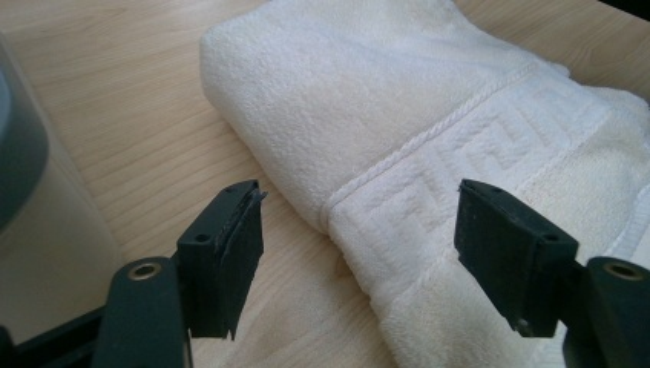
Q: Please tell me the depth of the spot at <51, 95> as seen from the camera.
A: Around 20.8 cm
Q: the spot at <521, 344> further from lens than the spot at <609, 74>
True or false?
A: False
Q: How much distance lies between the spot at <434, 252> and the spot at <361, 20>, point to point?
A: Around 13.9 cm
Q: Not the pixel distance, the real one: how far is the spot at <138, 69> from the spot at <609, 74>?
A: Around 35.1 cm
